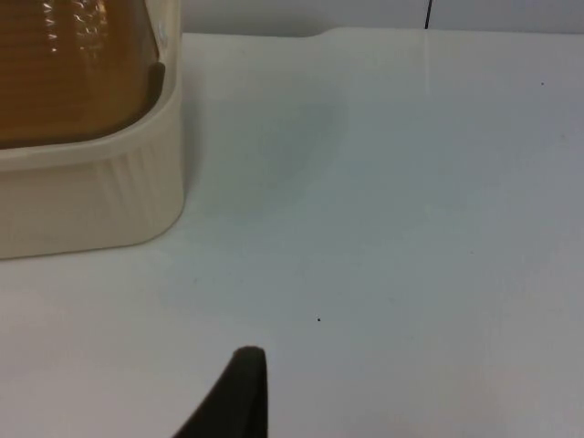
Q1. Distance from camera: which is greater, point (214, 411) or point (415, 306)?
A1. Given point (214, 411) and point (415, 306), the farther one from the lens is point (415, 306).

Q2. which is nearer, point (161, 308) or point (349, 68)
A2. Of the two, point (161, 308) and point (349, 68), the one nearest the camera is point (161, 308).

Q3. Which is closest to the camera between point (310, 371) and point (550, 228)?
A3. Of point (550, 228) and point (310, 371), the one nearer the lens is point (310, 371).

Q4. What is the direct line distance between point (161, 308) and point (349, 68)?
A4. A straight line from point (161, 308) to point (349, 68) would be 39.3 cm long.

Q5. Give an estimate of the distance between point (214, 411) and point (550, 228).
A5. The straight-line distance between point (214, 411) and point (550, 228) is 48.0 cm.

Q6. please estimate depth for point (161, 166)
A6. The z-distance from the camera to point (161, 166) is 44.9 cm.

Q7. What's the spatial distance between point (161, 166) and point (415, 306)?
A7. Taking depth into account, point (161, 166) and point (415, 306) are 23.3 cm apart.

